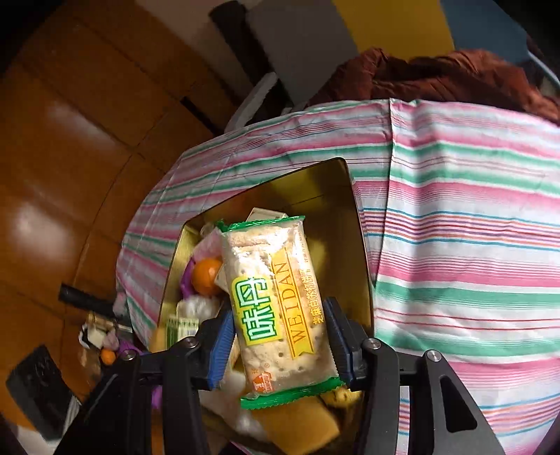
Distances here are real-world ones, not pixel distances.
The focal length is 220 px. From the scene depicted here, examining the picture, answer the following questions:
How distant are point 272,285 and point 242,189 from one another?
0.296m

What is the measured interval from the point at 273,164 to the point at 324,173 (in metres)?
0.151

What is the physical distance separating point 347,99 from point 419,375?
1.612 ft

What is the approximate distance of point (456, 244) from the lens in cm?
15.2

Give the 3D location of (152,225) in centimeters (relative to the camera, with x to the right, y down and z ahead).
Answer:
(-38.8, -6.1, 58.0)

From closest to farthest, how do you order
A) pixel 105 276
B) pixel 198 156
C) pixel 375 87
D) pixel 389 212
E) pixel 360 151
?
pixel 389 212 < pixel 360 151 < pixel 375 87 < pixel 198 156 < pixel 105 276

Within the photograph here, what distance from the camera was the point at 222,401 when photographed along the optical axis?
0.182m

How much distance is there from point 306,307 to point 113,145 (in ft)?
3.337

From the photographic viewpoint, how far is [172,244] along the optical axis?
447mm

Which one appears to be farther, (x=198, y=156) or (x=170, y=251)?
(x=198, y=156)

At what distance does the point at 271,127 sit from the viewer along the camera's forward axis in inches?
16.60

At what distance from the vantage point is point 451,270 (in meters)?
0.147

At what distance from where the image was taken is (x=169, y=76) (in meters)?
0.776

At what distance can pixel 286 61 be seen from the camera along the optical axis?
0.657 meters

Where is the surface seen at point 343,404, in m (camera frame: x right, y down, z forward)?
(0.044, 0.107, 0.112)

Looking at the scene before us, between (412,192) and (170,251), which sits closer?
(412,192)

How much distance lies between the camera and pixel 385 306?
0.174m

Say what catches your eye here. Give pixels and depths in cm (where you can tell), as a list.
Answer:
- striped cloth (473, 245)
- cracker packet (277, 305): 11.0 cm
- open box (326, 189): 24.6 cm
